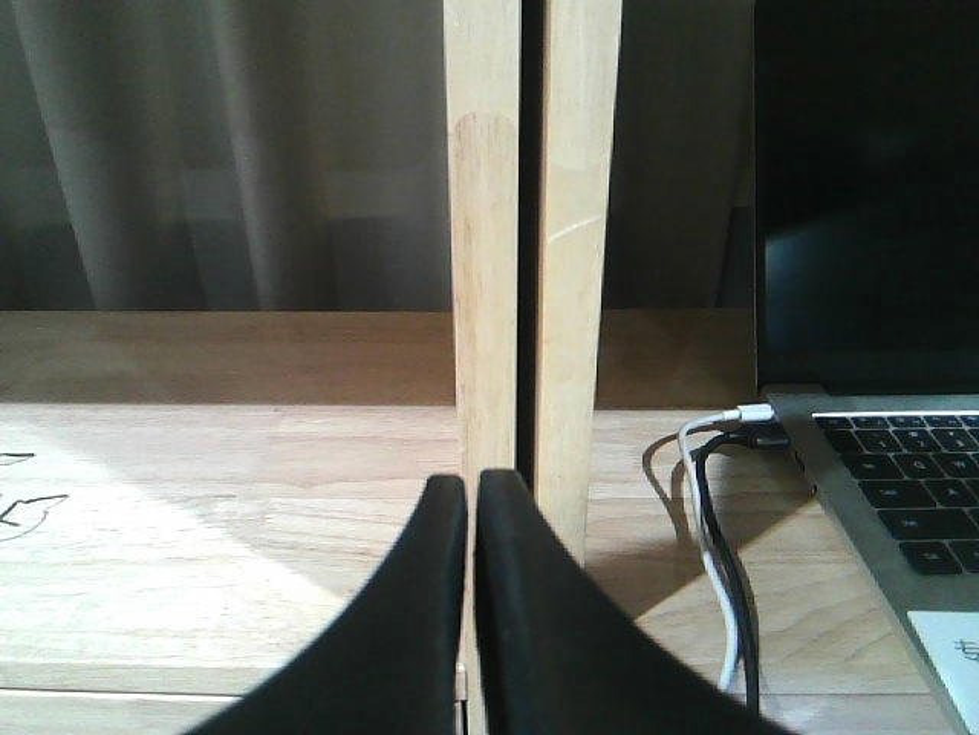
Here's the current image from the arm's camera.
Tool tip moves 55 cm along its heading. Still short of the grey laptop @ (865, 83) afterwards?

No

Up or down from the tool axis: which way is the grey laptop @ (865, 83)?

Move up.

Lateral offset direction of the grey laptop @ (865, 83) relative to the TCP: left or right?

Should be right.

